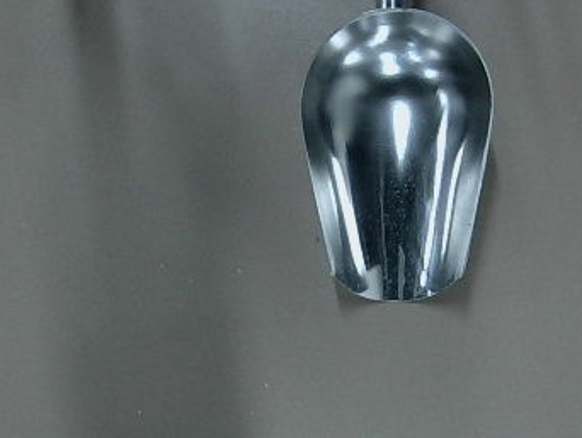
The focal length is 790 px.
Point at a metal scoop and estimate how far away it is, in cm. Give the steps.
Pixel: (397, 103)
Endpoints: (310, 69), (485, 69)
Span in pixels = 485 − 310 = 175 px
Real span ≈ 8.8 cm
Distance from the camera = focal length × real span / span in pixels = 790 × 8.8 / 175 = 39.7 cm
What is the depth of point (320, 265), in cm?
42.9
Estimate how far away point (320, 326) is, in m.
0.425
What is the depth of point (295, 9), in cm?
44.7
